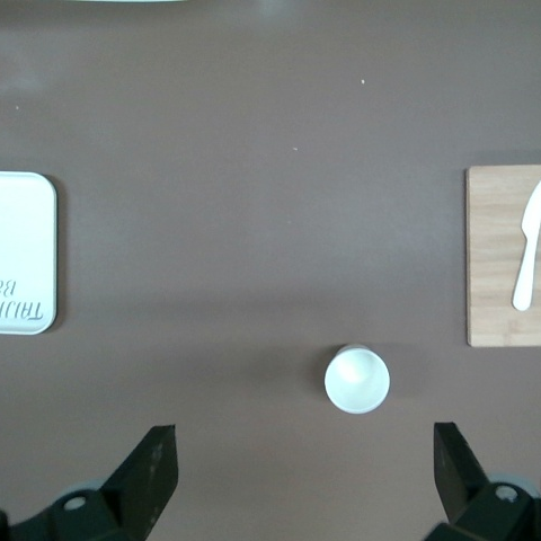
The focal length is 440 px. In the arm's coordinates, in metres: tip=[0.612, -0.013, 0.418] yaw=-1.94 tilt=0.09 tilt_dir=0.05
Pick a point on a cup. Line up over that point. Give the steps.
Cup: at (357, 374)
Where the gripper would land: (334, 305)
Error right in the image: about 0.029 m
Error up in the image: about -0.086 m
Image right, in the arm's axes = (cos(yaw), sin(yaw)) = (cos(-1.94), sin(-1.94)) = (-0.361, -0.933)
Image up, in the arm's axes = (-sin(yaw), cos(yaw)) = (0.933, -0.361)
Move = error right * image right + error up * image up = 0.029 * (-0.361, -0.933) + (-0.086) * (0.933, -0.361) = (-0.091, 0.004) m
Target = tip + move = (0.612, -0.013) + (-0.091, 0.004) = (0.521, -0.009) m
Length of the move = sqrt((-0.091)^2 + 0.004^2) = 0.091 m
Already lined up (within 0.02 m)? 0.091 >= 0.02, so no
